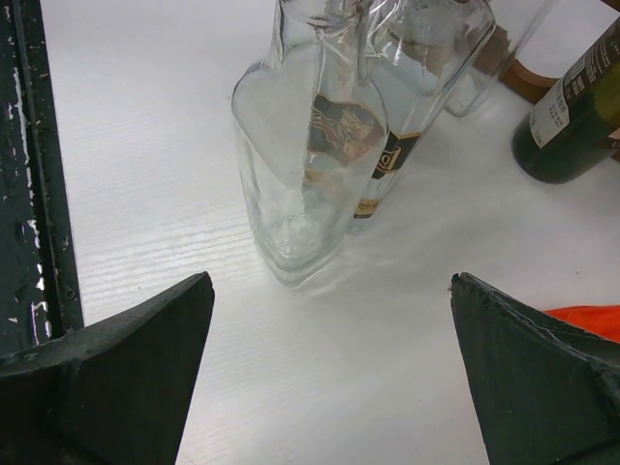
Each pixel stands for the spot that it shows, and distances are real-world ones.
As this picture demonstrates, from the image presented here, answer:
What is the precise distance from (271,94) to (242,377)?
0.224 metres

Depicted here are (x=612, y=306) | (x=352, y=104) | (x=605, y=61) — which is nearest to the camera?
(x=352, y=104)

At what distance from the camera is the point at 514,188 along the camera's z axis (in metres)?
0.372

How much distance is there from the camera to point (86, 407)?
76 mm

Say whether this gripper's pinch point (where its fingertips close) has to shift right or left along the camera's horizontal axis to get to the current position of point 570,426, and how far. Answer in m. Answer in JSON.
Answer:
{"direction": "right", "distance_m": 0.039}

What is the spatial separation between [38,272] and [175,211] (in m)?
0.107

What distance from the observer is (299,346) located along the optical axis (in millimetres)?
316

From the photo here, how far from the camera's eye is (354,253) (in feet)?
1.121

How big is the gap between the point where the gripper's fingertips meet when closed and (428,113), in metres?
0.096

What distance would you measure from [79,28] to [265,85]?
13.57 inches

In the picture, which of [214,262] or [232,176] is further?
[232,176]

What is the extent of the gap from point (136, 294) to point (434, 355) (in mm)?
232

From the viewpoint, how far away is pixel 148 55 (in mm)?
391

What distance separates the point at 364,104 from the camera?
0.502 feet

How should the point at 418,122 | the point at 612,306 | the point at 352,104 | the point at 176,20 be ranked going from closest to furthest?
the point at 352,104 < the point at 418,122 < the point at 612,306 < the point at 176,20

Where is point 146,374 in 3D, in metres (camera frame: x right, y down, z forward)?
(-0.038, 0.033, 0.099)

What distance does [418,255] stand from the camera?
345 mm

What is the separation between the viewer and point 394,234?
35.0cm

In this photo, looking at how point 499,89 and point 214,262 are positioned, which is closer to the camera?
point 214,262

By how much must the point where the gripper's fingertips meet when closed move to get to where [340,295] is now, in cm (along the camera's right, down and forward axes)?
(1.7, 3.3, 18.1)

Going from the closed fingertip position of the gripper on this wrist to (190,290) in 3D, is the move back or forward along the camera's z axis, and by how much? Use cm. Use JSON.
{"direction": "back", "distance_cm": 2.1}

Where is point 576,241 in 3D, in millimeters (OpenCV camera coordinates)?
(239, 8, 359)

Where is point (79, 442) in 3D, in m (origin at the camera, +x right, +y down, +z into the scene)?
(-0.040, 0.037, 0.075)

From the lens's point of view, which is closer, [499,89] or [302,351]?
[302,351]

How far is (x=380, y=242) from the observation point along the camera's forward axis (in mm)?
347

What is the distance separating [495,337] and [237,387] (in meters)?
0.238

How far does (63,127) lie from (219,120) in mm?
128
